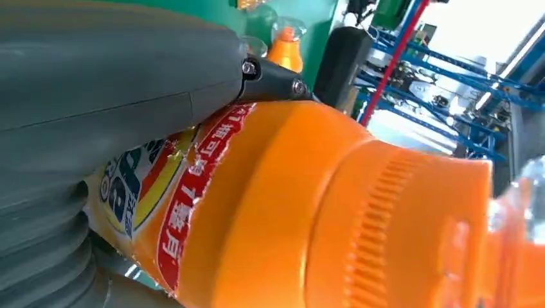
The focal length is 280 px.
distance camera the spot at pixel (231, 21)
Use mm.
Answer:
Approximately 398 mm.
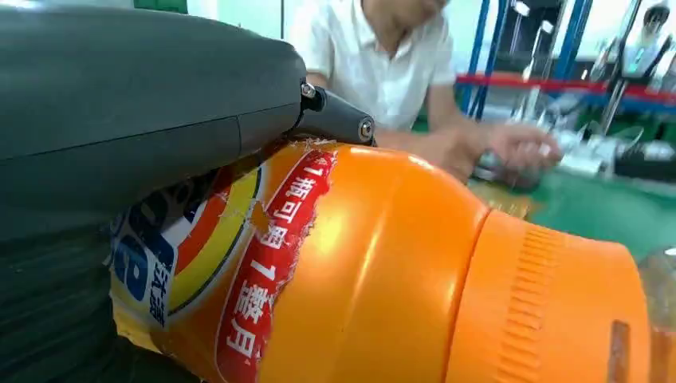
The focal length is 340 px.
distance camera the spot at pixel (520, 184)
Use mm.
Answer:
Approximately 508 mm.
